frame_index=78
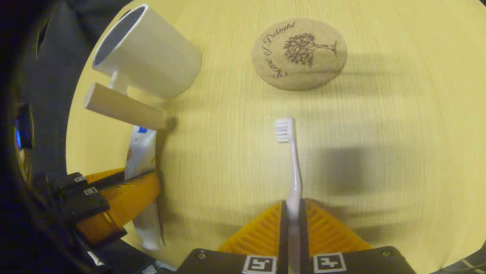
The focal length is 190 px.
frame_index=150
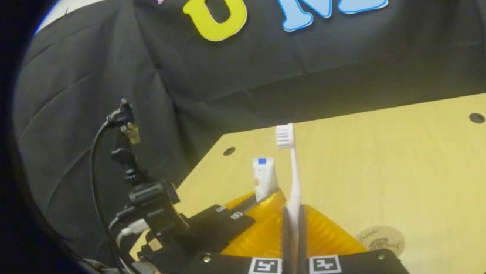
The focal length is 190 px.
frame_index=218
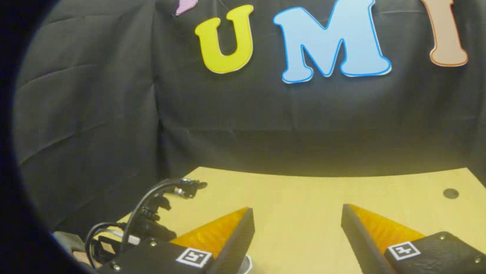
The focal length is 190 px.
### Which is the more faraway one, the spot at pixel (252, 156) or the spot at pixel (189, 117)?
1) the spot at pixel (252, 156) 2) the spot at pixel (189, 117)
2

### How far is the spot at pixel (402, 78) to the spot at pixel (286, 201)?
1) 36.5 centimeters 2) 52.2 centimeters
2

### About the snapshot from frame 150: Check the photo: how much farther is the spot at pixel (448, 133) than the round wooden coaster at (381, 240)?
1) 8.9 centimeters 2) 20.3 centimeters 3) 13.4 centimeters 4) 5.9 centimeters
4

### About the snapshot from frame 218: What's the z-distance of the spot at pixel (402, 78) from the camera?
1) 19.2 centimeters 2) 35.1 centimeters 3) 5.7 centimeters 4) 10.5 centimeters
2

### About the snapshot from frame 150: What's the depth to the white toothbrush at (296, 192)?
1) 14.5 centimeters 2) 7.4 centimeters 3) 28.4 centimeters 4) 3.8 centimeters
1

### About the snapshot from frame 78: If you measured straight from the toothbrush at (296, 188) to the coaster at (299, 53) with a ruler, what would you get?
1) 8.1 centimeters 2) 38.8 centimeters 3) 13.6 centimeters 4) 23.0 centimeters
3

